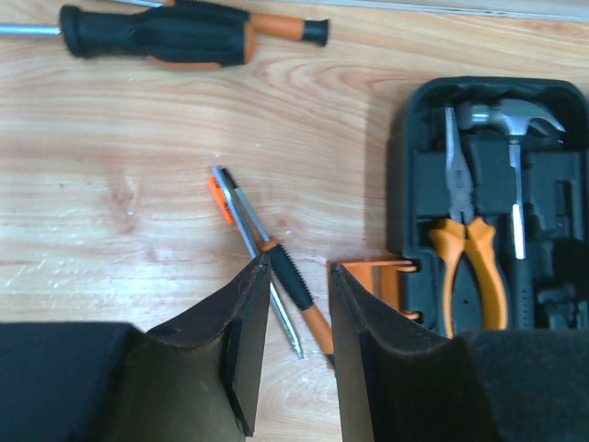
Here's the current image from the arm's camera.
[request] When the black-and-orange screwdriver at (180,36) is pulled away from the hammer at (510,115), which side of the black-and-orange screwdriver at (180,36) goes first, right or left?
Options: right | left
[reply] left
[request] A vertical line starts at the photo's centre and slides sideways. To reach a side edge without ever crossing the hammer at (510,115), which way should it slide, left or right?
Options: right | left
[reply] left
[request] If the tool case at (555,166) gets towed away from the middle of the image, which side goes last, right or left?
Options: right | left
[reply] left
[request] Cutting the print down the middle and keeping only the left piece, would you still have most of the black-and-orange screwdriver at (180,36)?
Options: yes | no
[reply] yes
